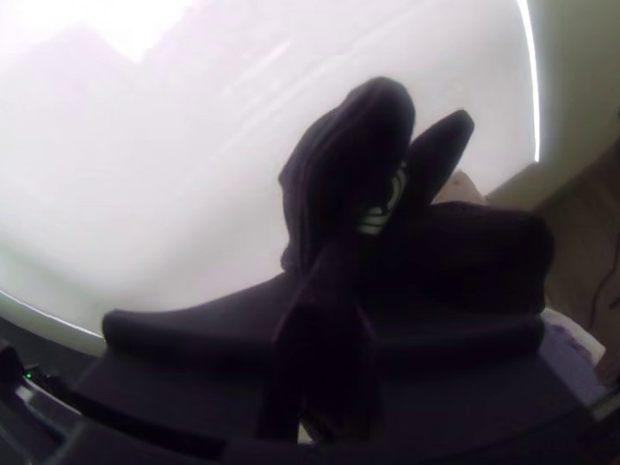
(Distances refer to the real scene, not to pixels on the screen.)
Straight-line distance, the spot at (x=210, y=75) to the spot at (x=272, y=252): 46.2 centimeters.
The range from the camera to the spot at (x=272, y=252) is 73.6 centimeters.
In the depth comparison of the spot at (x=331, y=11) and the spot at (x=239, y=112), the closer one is the spot at (x=331, y=11).
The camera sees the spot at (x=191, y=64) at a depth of 34.7 centimeters.
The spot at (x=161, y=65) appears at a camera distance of 33.5 centimeters.
